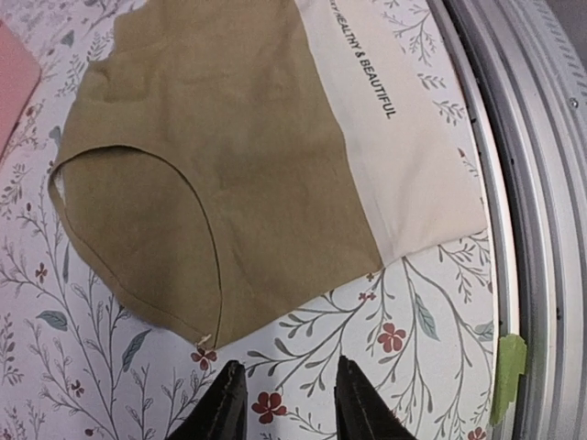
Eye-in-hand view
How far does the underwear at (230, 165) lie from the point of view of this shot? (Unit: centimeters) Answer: It's about 18.0 cm away.
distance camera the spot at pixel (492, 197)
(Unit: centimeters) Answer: Around 18.8 cm.
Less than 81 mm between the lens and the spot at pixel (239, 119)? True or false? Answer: false
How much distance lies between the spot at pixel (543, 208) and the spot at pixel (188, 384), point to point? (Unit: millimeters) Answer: Just about 252 mm.
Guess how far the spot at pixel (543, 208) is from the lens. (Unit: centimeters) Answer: Depth: 16.5 cm.
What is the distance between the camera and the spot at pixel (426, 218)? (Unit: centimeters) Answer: 16.9 cm or so.
